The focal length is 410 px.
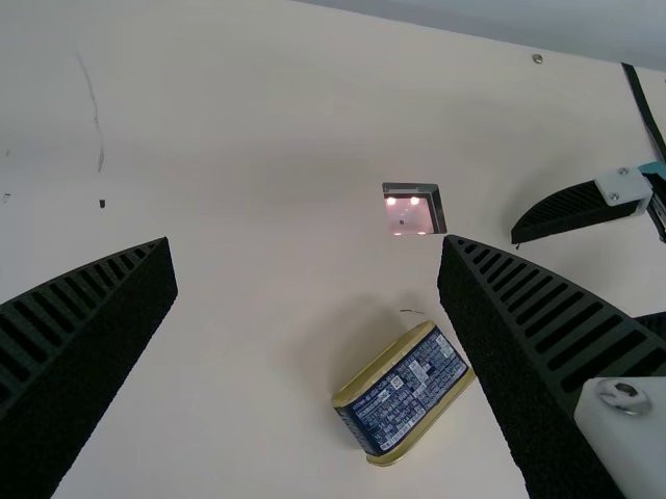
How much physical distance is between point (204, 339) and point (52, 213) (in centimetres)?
13.7

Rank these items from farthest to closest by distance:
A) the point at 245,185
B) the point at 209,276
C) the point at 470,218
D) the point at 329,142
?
the point at 470,218
the point at 329,142
the point at 245,185
the point at 209,276

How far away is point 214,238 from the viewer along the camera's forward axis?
1.028 feet

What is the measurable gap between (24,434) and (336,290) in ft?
0.895

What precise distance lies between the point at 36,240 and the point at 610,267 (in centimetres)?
55.0

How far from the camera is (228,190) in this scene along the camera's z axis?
32.8 centimetres

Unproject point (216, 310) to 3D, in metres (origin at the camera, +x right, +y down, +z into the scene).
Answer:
(-0.086, 0.050, 0.299)

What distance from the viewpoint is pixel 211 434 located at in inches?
10.85

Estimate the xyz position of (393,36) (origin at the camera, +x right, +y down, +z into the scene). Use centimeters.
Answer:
(6.6, -22.4, 43.9)

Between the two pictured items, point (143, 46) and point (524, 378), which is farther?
point (143, 46)

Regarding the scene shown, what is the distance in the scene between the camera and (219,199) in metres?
0.323

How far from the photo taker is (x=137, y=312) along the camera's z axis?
0.109 metres

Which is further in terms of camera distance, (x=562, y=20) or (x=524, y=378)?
(x=562, y=20)

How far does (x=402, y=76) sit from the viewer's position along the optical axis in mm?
427

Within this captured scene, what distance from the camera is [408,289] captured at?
35.9cm

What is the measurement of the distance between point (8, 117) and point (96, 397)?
293 mm

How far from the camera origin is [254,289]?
1.027 feet

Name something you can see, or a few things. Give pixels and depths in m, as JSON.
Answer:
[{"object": "can", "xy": [404, 395], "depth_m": 0.273}]
